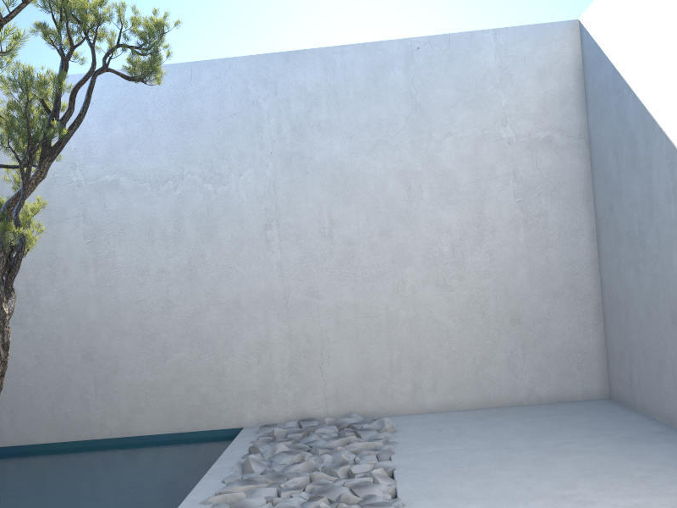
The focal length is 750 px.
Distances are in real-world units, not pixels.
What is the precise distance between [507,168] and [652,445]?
2.33 m

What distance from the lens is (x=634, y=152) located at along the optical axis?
468 cm

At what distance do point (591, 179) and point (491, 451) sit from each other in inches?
93.4

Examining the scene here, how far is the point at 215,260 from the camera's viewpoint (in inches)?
220

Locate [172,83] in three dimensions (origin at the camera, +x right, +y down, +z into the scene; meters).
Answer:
(-1.24, -1.27, 5.65)

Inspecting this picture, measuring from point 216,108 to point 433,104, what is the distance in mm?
1606

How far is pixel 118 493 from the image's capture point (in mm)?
4061

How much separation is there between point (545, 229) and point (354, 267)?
55.9 inches

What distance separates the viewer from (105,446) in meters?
5.49

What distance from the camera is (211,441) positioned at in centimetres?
534

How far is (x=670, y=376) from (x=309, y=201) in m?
2.70

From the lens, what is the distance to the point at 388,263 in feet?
18.2

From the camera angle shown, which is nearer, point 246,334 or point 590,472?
point 590,472

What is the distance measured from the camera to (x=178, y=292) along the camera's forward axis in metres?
5.58

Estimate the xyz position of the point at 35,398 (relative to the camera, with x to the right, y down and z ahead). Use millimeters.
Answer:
(-2312, 1097, 5587)

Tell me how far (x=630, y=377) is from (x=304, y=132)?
9.38ft

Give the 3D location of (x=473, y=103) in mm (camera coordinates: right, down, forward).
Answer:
(983, -1091, 5576)

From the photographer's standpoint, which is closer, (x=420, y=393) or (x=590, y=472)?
(x=590, y=472)

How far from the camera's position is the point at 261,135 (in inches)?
221

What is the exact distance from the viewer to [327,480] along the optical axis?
370 centimetres

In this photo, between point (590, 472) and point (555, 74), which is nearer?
point (590, 472)
